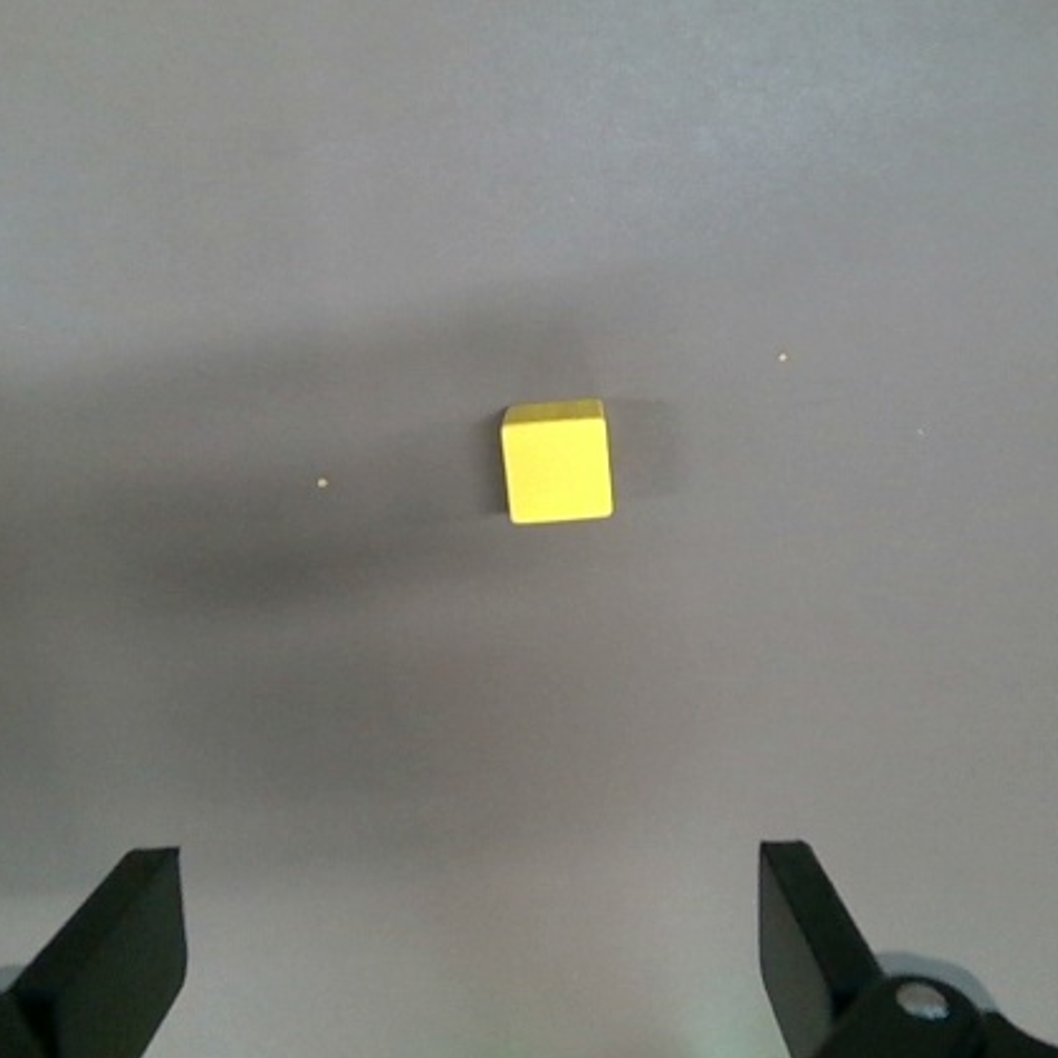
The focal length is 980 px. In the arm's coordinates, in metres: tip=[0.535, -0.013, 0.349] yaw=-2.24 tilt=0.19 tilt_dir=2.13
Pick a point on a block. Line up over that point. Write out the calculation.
Block: at (556, 460)
Where the gripper would land: (547, 443)
Error right in the picture: about 0.004 m
Error up in the picture: about -0.008 m
Picture right, in the arm's axes = (cos(yaw), sin(yaw)) = (cos(-2.24), sin(-2.24)) = (-0.620, -0.784)
Picture up, in the arm's axes = (-sin(yaw), cos(yaw)) = (0.784, -0.620)
Move = error right * picture right + error up * picture up = 0.004 * (-0.620, -0.784) + (-0.008) * (0.784, -0.620) = (-0.009, 0.002) m
Target = tip + move = (0.535, -0.013) + (-0.009, 0.002) = (0.526, -0.011) m
Length of the move = sqrt((-0.009)^2 + 0.002^2) = 0.009 m
Lined up before the move (within 0.02 m)? 0.009 < 0.02, so yes
